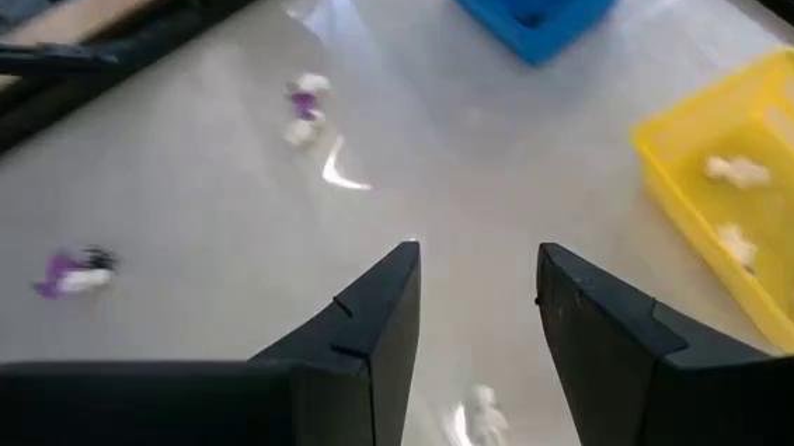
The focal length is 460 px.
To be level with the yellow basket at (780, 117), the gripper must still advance 189 mm.
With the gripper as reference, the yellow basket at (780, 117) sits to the right.
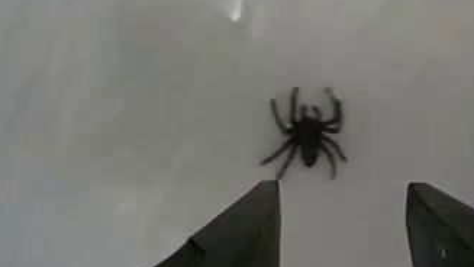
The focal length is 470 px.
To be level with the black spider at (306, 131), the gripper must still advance 52 mm.
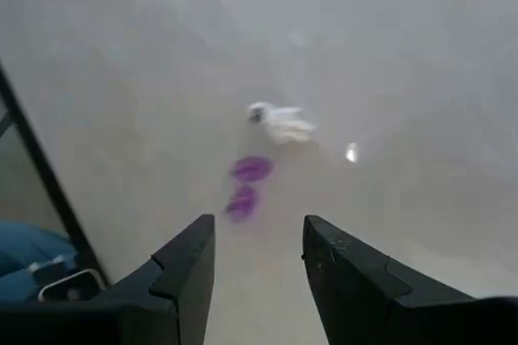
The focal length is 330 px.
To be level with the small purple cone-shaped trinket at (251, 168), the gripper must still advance 83 mm.
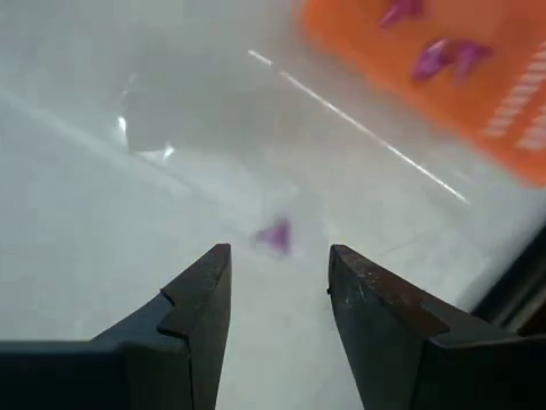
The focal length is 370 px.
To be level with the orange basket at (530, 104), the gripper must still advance 115 mm.
